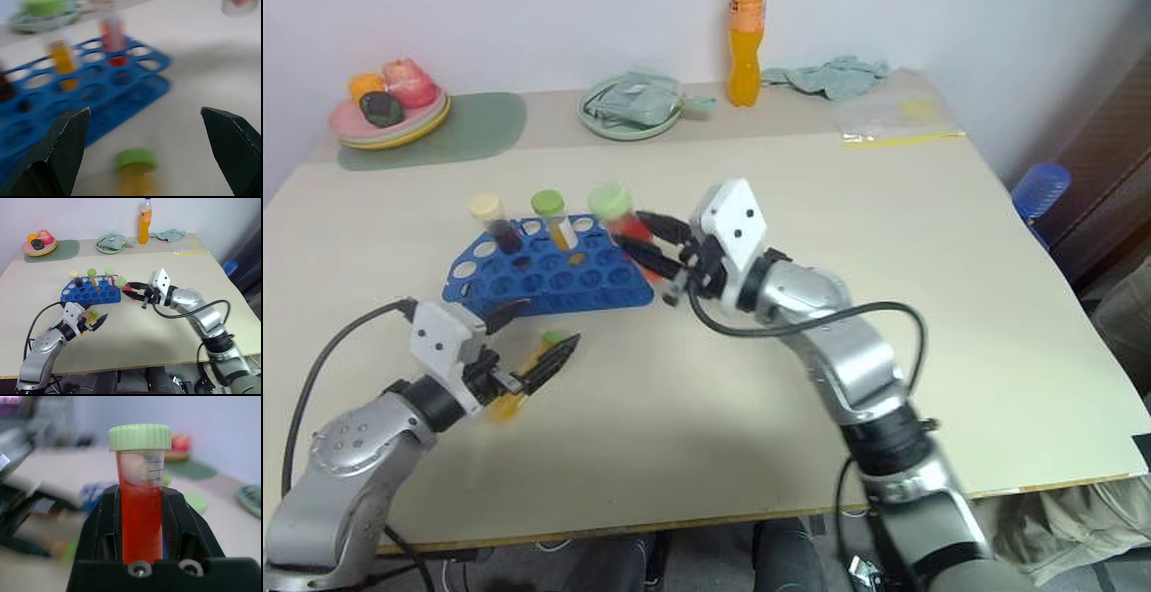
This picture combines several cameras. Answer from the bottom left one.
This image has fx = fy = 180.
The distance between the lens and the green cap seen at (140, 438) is 0.08 m.
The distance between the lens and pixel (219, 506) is 0.45 m.
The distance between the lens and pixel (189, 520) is 0.07 m.
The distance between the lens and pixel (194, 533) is 0.07 m.
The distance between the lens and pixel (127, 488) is 0.09 m.
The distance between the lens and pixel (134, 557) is 0.10 m.
